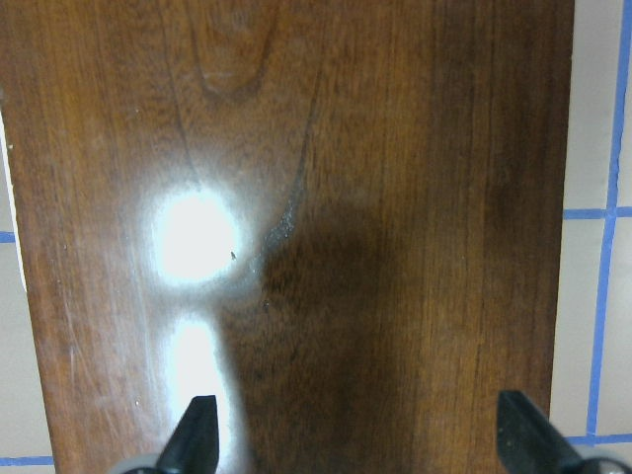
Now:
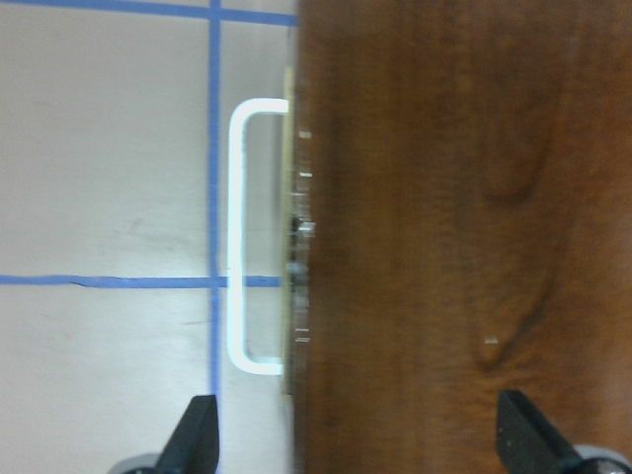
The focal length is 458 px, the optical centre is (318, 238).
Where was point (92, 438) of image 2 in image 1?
out of view
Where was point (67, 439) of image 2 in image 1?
out of view
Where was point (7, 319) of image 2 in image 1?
out of view
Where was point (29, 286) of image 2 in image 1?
out of view
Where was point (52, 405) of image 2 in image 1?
out of view
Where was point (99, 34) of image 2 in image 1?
out of view
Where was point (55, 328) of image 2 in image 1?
out of view
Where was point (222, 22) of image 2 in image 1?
out of view
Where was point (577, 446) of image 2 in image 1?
on the gripper
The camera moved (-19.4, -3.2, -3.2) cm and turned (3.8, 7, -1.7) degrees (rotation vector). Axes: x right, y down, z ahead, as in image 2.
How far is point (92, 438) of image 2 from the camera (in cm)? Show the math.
Same point in image 1: out of view, so can't triangulate
Depth by eye ≈ 43.2 cm
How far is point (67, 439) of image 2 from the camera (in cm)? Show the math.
Same point in image 1: out of view, so can't triangulate
Depth by eye ≈ 42.9 cm
